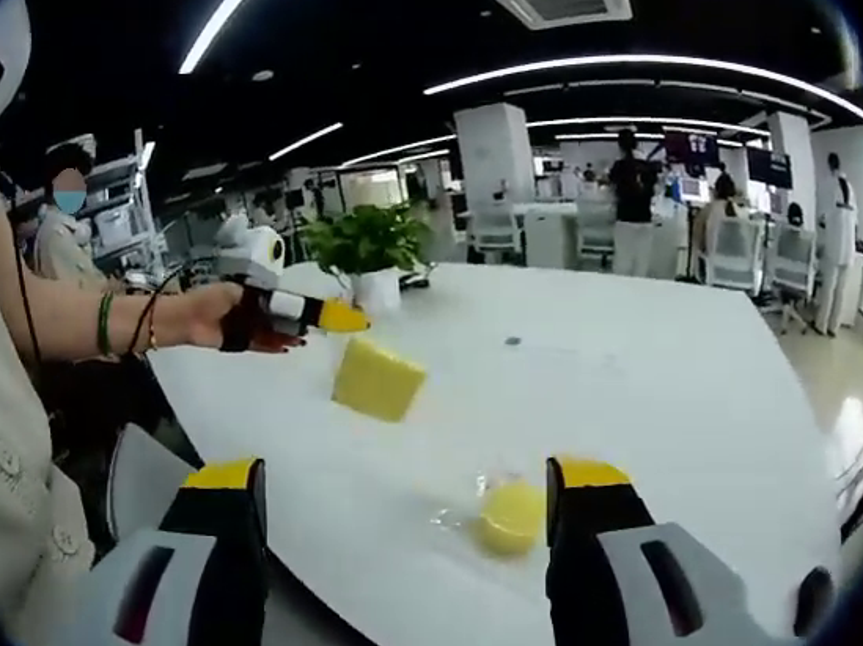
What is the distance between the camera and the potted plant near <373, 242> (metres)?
0.895 metres
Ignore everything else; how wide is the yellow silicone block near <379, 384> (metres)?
0.076 metres
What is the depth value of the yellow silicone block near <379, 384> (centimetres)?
31.8 centimetres
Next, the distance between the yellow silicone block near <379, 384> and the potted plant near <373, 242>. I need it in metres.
0.640 metres
